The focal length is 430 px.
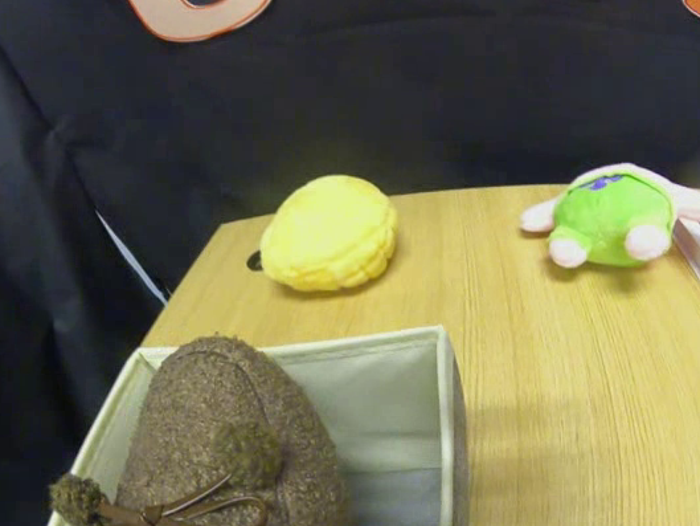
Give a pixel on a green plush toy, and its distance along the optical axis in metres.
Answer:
(610, 217), 0.358 metres

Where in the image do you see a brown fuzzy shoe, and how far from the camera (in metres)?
(217, 468), 0.110 metres

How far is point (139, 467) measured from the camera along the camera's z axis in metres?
0.118

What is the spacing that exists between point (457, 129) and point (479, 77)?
0.109 m

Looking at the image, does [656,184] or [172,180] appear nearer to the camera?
[656,184]

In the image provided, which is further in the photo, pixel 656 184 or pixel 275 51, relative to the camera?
pixel 275 51

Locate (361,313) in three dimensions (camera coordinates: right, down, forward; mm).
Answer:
(13, 62, 466)

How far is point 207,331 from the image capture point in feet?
1.700

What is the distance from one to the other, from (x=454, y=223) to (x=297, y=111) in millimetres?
344

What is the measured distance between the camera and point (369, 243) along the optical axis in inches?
18.02

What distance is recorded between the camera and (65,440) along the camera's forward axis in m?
0.645

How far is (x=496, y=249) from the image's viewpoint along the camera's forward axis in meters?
0.502

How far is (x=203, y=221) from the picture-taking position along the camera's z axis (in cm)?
88.5

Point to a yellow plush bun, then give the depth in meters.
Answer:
(328,232), 0.452 meters

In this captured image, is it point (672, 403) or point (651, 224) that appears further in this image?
point (651, 224)

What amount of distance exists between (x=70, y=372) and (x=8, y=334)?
0.555 ft

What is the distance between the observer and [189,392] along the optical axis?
13.9 centimetres

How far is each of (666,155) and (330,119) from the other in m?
0.556

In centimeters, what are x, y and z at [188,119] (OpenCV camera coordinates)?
(-28.8, -32.1, 73.6)

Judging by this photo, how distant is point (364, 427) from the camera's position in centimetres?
24.2

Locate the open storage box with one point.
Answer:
[442, 448]
